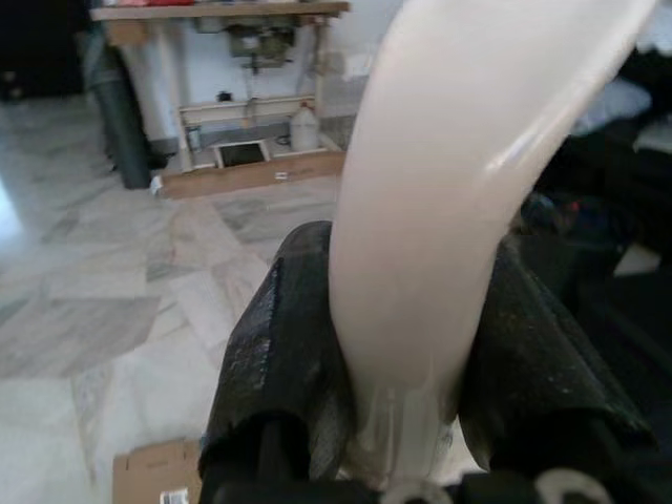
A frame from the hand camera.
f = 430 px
Measured in 3D, the distance from the point at x=40, y=361 to the point at x=624, y=448 is 130 cm.
Measured in 3D, the distance from the point at x=467, y=321 to the point at x=454, y=86 is 4 cm.
Measured in 3D, the distance from the point at x=599, y=425 to the point at x=341, y=372 is 4 cm.
The z-distance from the camera to the point at x=467, y=321 is 6 cm.
Of the point at x=341, y=372 and the point at x=40, y=361, the one farther from the camera is the point at x=40, y=361.
The range from the camera to the point at x=624, y=448 is 6 cm.
In this image, the depth of the point at x=454, y=86 is roughly 8 cm.
